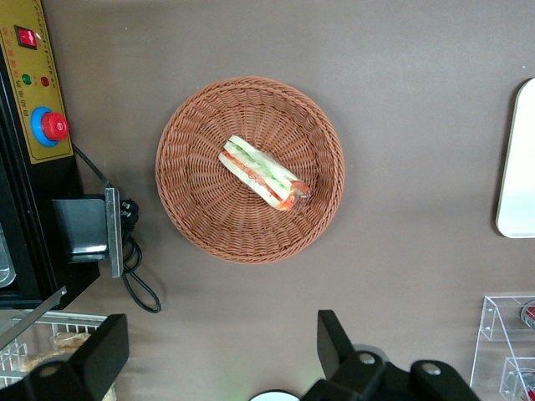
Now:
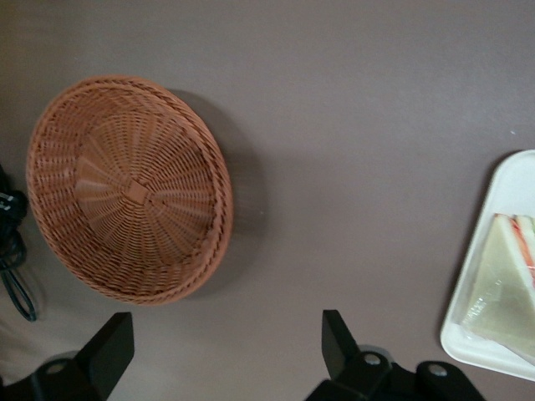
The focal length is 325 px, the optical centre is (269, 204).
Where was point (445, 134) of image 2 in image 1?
[478, 77]
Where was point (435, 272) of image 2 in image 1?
[485, 179]
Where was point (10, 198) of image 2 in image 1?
[128, 206]
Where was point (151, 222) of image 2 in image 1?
hidden
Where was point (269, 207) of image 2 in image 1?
[357, 160]
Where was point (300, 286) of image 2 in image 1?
[388, 216]
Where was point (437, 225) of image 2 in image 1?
[481, 144]
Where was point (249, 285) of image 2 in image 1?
[348, 226]
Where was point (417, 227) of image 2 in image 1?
[468, 149]
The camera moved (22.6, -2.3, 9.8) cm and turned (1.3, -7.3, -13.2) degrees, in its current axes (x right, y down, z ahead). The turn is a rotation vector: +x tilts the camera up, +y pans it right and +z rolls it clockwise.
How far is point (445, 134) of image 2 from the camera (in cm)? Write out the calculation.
In image 1: (478, 77)
Lens distortion: small
Corrected for the turn = (478, 77) rotated by (-1.3, 7.3, 13.2) degrees = (566, 134)
Shift in x = 566 − 445 = 121 px
Pixels from centre = 566 − 269 = 297 px
Depth = (focal length × move right − pixels from centre × move ahead) ÷ shift = (325 × 22.6 − 297 × 9.8) ÷ 121 = (7345 − 2910.6) ÷ 121 = 4434.4 ÷ 121 = 36.6 cm
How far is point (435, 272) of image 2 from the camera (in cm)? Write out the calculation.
In image 1: (485, 179)
Lens distortion: small
Corrected for the turn = (485, 179) rotated by (-1.3, 7.3, 13.2) degrees = (549, 244)
Shift in x = 549 − 435 = 114 px
Pixels from centre = 549 − 269 = 280 px
Depth = (focal length × move right − pixels from centre × move ahead) ÷ shift = (325 × 22.6 − 280 × 9.8) ÷ 114 = (7345 − 2744) ÷ 114 = 4601 ÷ 114 = 40.4 cm
